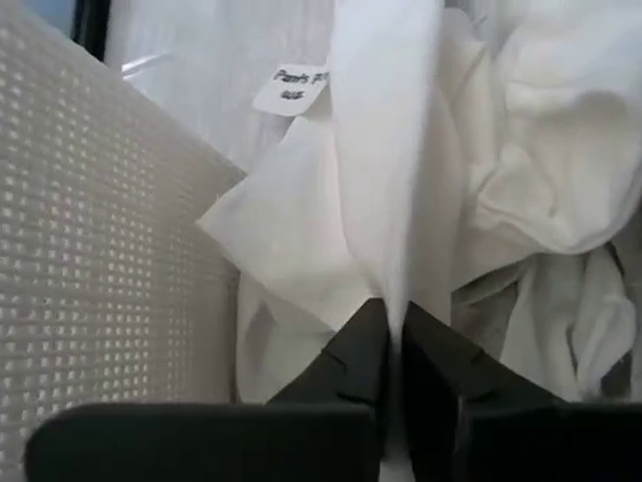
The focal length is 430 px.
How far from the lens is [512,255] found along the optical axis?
12.3cm

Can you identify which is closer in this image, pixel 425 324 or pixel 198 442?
pixel 198 442

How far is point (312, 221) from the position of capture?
5.42 inches

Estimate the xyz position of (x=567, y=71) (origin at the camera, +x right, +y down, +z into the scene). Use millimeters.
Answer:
(68, -47, 114)

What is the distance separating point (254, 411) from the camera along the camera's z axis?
0.115ft

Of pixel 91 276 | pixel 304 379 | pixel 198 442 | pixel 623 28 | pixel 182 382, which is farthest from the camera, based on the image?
pixel 182 382

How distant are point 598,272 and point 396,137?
8.0 centimetres

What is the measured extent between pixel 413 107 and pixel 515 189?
1.42 inches

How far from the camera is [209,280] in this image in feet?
0.669

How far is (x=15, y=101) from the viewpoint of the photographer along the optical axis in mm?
121

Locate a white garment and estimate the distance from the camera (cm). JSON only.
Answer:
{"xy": [373, 202], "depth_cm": 11.7}

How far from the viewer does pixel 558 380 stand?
131 millimetres

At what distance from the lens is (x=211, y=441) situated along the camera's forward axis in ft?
0.114

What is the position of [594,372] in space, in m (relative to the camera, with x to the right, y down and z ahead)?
(0.085, 0.041, 0.128)

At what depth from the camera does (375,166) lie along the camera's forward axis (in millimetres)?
119

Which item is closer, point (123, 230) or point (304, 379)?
point (304, 379)

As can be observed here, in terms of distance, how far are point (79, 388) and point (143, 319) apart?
33 millimetres

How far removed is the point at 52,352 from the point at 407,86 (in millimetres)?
126
